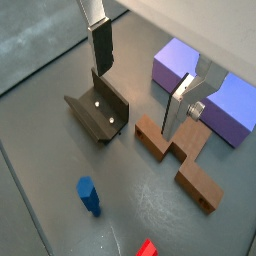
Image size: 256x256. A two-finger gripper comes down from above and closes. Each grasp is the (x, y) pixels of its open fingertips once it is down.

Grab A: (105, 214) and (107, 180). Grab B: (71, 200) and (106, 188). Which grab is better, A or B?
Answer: B

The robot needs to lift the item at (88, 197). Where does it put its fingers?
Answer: [[76, 209], [101, 184]]

